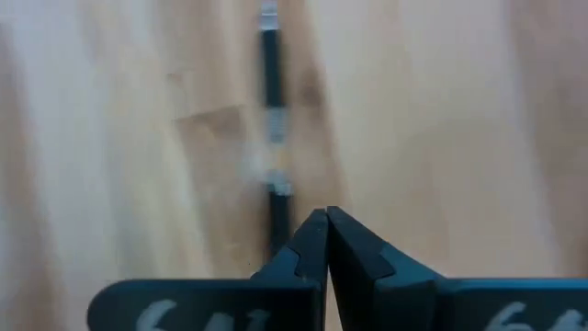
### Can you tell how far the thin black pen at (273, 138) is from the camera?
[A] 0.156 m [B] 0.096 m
A

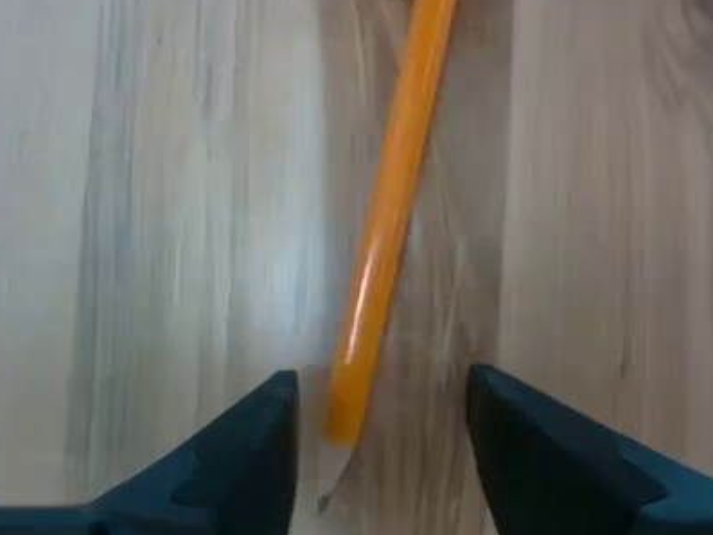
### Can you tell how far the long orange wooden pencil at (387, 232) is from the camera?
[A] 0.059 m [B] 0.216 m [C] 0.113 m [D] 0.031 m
C

